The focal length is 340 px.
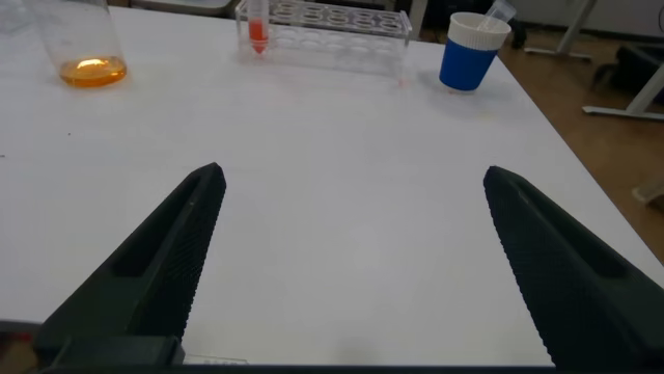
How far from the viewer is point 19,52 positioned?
1.493 ft

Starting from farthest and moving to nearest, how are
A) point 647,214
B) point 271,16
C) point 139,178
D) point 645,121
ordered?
point 645,121 > point 647,214 > point 271,16 > point 139,178

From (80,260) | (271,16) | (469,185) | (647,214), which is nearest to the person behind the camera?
(80,260)

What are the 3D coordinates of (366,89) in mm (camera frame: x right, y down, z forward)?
(52, -142, 473)

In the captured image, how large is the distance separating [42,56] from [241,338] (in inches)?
19.43

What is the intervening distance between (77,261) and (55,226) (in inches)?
1.72

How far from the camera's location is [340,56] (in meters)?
0.50

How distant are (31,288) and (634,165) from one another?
2290mm

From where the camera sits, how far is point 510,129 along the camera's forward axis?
435 mm

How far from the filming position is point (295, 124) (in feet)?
1.30

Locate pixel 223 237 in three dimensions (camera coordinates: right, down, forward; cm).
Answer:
(-8.6, 3.8, 27.4)

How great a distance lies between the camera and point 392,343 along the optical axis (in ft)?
0.74

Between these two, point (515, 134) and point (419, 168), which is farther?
point (515, 134)

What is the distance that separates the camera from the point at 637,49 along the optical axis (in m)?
2.26

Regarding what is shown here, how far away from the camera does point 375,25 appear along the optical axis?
0.48m

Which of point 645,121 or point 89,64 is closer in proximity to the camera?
point 89,64

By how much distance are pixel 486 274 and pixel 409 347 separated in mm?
95

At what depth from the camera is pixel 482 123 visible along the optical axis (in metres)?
0.44

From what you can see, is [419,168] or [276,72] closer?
[419,168]

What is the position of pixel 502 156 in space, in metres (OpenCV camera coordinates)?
(0.202, -0.040, 0.390)

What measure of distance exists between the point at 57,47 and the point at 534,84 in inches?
103.18

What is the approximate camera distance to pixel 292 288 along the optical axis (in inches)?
9.76

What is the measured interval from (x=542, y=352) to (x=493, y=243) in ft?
0.30
